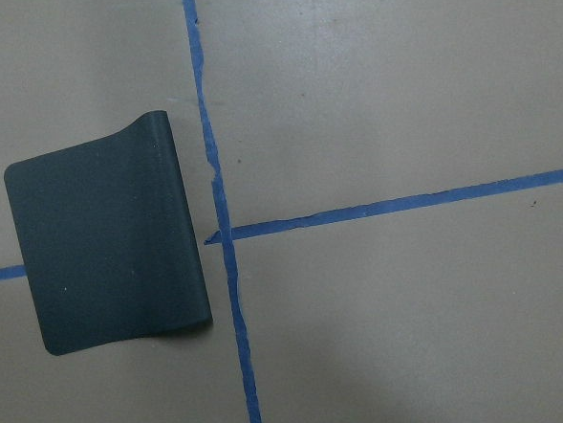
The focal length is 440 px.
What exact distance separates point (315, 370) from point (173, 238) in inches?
6.13

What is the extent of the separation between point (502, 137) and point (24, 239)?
401 mm

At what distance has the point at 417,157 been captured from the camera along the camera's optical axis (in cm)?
35.6

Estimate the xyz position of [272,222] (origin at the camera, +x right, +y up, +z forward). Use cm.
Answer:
(-0.7, -0.9, 36.1)

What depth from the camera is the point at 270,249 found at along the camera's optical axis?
0.361 metres

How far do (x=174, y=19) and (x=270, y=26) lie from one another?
81 millimetres

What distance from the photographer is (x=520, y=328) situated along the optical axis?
35.0cm

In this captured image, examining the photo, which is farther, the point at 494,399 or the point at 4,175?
the point at 4,175

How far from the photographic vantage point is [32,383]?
36.9 centimetres

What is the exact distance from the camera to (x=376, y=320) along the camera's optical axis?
1.166ft

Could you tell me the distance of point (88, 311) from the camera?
365 millimetres

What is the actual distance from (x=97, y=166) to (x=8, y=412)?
222 millimetres

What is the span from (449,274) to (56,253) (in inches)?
12.68

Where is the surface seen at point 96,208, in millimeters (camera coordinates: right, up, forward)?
(-154, 3, 364)

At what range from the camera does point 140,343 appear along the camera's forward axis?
0.365m

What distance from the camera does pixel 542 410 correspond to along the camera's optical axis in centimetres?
34.8

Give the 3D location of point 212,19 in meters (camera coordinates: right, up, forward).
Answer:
(-0.057, 0.160, 0.366)

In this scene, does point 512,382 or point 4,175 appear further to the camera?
point 4,175

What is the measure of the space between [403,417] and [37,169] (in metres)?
0.363

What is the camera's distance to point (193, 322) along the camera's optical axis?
0.344m
